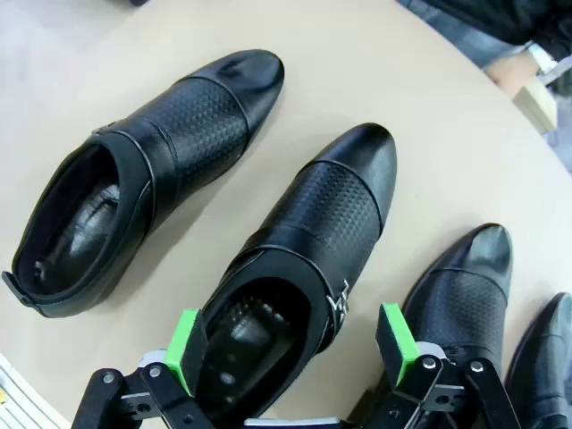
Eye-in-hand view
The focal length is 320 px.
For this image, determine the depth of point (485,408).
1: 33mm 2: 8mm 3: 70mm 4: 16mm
3
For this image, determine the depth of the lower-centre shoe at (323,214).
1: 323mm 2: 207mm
2
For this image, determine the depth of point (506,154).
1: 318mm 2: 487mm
1
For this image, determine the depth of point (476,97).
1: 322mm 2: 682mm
1
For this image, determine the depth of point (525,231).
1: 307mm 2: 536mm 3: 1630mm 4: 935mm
1
